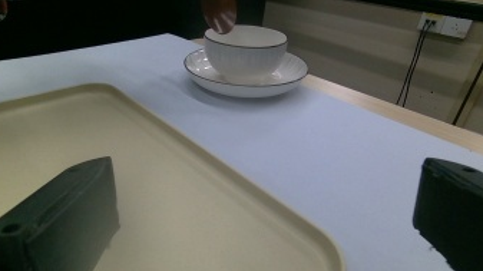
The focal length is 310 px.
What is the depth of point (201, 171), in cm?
28.2
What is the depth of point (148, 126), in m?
0.339
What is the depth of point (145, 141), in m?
0.317
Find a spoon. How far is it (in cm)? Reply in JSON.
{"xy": [218, 0], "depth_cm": 36.4}
